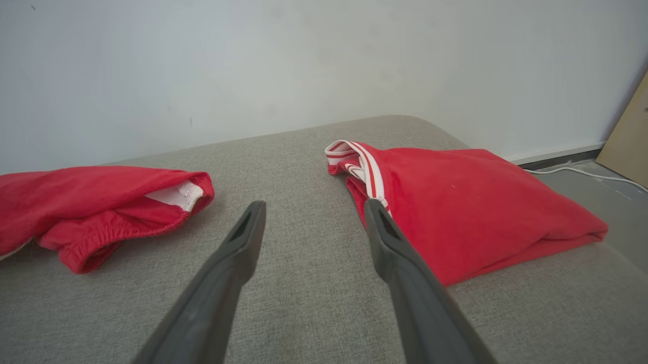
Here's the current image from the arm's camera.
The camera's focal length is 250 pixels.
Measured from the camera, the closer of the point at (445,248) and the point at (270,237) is the point at (445,248).
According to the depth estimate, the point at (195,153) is 34 centimetres from the camera.
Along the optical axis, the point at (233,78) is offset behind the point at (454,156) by 23 centimetres.
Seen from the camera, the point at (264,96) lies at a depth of 50 centimetres.
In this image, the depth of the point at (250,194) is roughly 26 centimetres.
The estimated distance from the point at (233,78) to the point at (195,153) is 22 centimetres.
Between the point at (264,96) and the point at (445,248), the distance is 46 centimetres.
